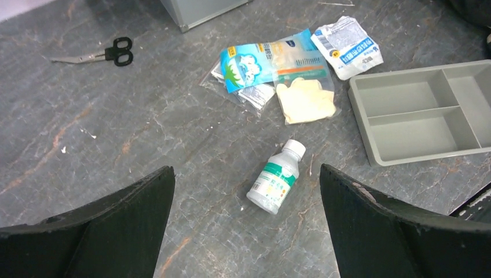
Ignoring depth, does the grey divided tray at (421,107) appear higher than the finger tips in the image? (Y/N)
Y.
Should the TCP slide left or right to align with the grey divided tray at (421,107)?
Right.
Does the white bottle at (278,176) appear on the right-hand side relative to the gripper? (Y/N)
Y.
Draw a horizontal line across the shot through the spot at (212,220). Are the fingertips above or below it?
Above.
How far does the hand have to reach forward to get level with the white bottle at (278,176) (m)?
0.085 meters.
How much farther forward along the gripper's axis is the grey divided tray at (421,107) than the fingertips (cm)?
21.1 centimeters.
